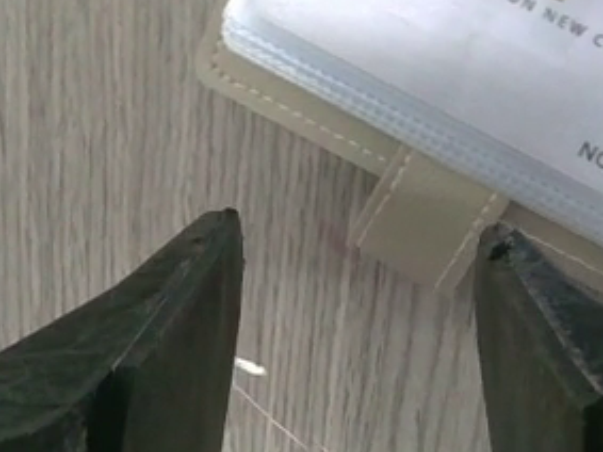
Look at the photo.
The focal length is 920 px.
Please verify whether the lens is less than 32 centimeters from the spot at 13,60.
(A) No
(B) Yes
B
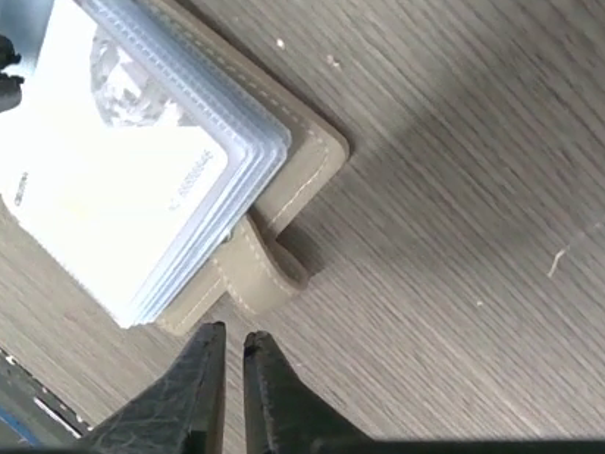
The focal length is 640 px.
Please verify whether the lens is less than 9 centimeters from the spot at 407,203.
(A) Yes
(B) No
B
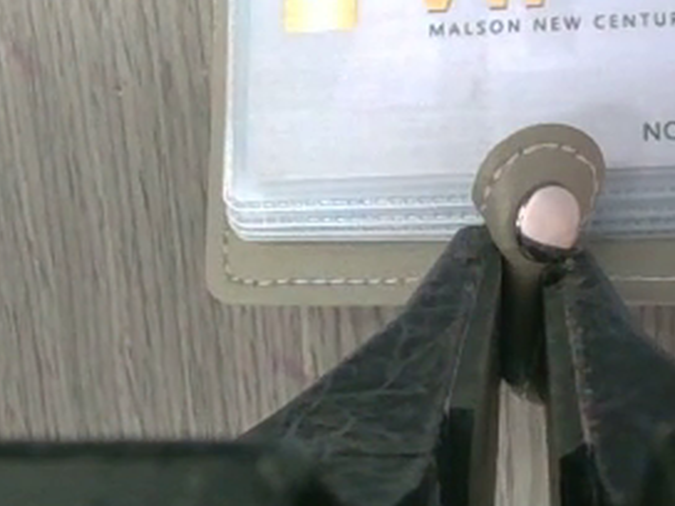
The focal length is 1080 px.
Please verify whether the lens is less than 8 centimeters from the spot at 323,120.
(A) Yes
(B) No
B
